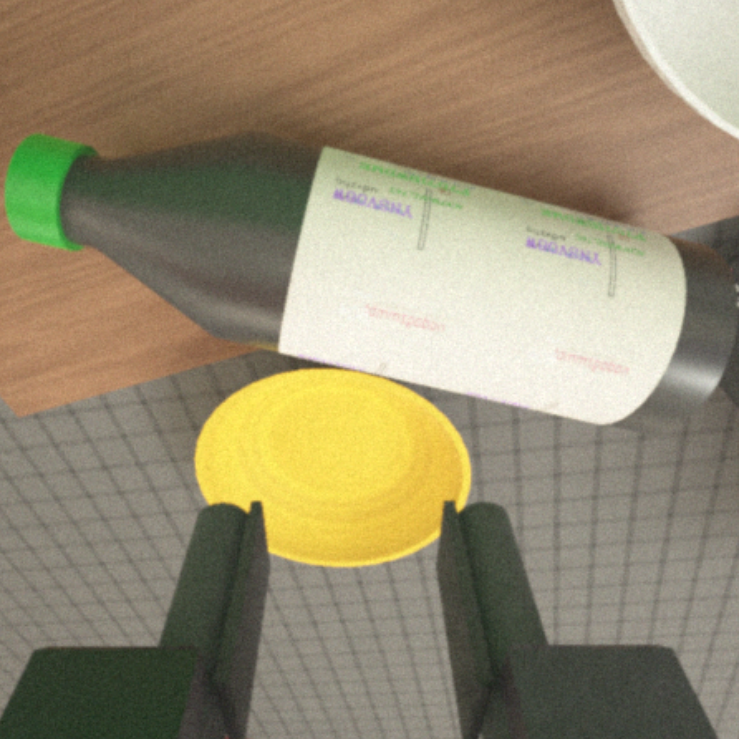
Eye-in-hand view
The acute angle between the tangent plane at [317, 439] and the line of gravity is 90°.
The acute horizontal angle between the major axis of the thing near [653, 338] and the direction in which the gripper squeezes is 14°.
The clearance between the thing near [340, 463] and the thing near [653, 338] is 0.5 in.
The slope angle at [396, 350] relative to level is 15°.
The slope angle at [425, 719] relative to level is 0°.
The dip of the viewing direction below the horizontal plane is 55°.
